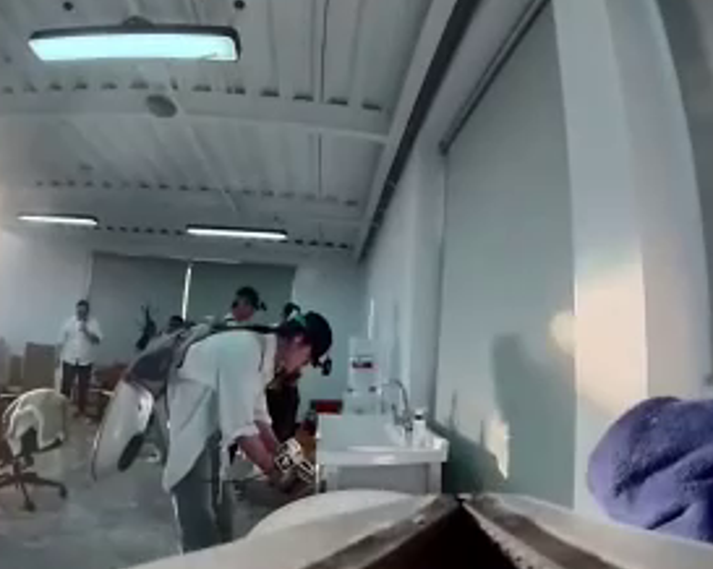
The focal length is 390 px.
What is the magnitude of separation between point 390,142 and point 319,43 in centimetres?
86.5

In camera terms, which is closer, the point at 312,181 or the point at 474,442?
the point at 474,442

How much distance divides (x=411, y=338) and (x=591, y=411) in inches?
65.62

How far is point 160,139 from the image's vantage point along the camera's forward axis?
3282mm

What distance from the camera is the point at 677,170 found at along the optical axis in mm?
591

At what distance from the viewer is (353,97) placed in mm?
2657

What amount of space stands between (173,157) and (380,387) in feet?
9.059

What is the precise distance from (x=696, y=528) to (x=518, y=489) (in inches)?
50.97

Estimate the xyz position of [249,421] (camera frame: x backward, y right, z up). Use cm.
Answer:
(-151.1, -42.8, -52.2)

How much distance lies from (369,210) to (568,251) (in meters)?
2.962

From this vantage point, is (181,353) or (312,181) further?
(312,181)

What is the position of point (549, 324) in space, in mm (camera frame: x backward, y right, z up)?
(-1107, 588, -123)

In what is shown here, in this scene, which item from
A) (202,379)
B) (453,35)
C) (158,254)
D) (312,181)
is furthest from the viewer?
(158,254)

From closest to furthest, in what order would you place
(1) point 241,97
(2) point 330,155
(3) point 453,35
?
1. (3) point 453,35
2. (1) point 241,97
3. (2) point 330,155

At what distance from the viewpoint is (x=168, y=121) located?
3.013 metres

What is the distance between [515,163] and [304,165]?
2.532 m

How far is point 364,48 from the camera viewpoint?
7.161ft

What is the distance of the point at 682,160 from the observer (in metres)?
0.595

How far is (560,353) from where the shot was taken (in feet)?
3.398

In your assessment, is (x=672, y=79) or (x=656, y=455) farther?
(x=672, y=79)

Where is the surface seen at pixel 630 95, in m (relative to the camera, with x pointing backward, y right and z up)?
(-0.614, 0.516, 0.390)

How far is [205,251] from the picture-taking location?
4.601 m

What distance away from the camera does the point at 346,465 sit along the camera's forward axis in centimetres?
142.0
